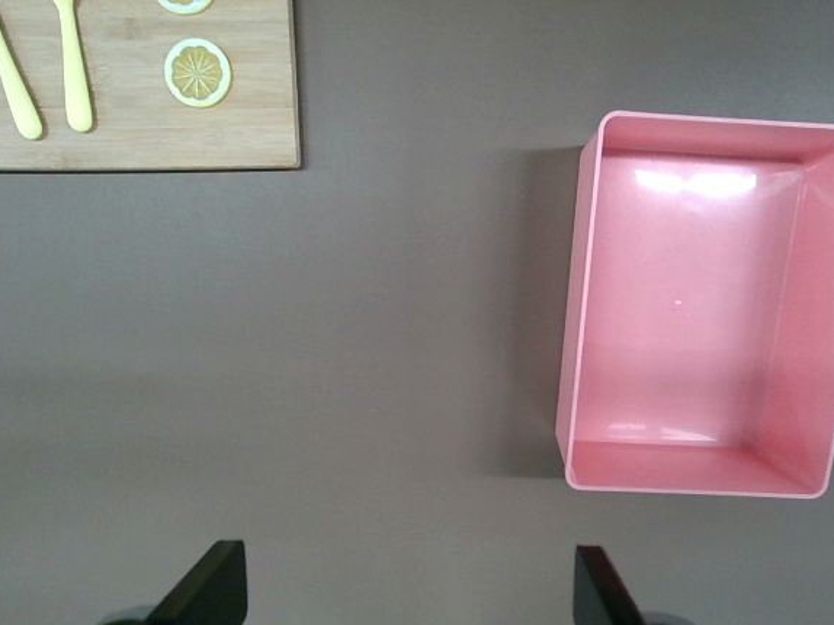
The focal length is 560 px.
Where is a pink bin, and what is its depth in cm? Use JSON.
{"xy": [725, 240], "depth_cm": 55.8}
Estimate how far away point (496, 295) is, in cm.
57.1
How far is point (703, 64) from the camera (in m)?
0.528
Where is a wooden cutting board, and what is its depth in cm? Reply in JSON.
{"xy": [144, 130], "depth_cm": 52.4}
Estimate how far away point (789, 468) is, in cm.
53.9
